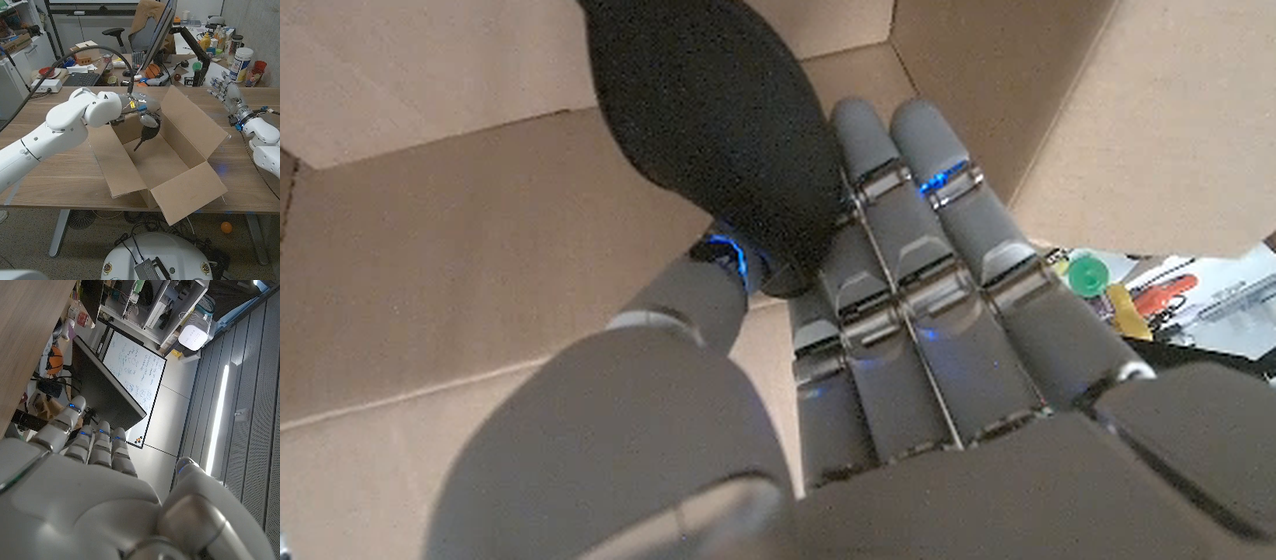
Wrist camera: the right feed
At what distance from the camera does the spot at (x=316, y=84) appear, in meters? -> That's 0.235 m.
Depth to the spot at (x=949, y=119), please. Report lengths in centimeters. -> Around 24.2 cm.
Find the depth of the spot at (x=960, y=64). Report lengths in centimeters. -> The spot at (x=960, y=64) sits about 22.6 cm away.
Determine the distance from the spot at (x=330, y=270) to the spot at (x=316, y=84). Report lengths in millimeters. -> 73 mm or so.
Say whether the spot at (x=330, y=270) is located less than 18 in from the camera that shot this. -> Yes
